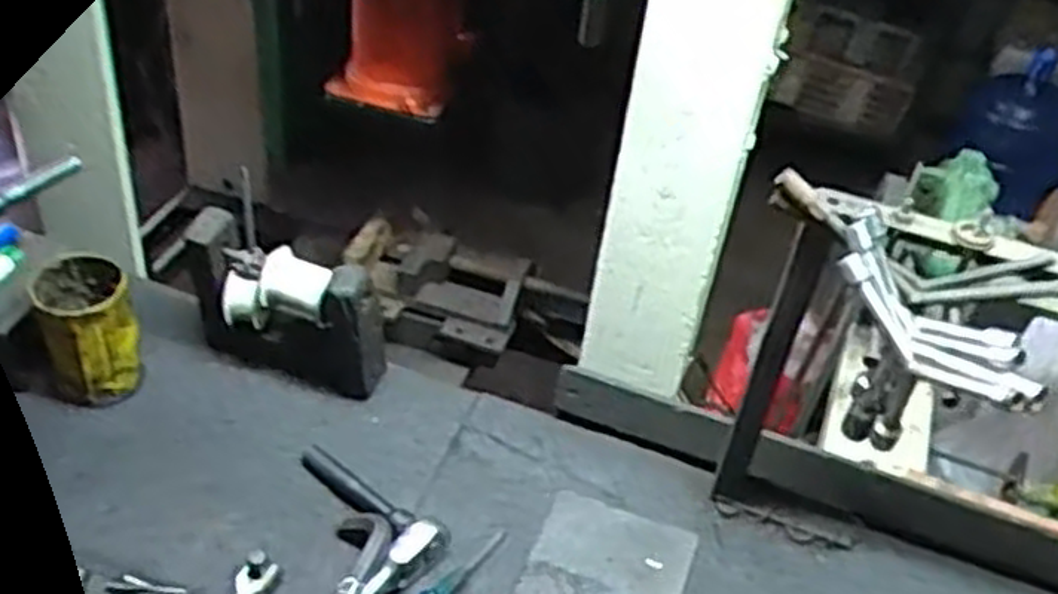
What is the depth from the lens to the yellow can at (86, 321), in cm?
90.2
